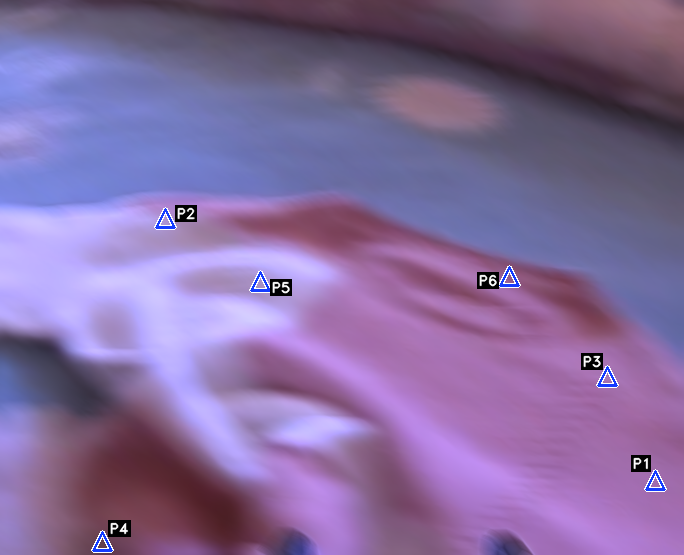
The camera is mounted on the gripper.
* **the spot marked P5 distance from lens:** 18.7 in
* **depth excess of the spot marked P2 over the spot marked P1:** 6.9 in
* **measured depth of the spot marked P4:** 11.2 in
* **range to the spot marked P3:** 15.9 in
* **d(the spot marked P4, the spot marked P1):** 11.3 in
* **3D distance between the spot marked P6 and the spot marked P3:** 4.2 in
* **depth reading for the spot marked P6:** 18.8 in
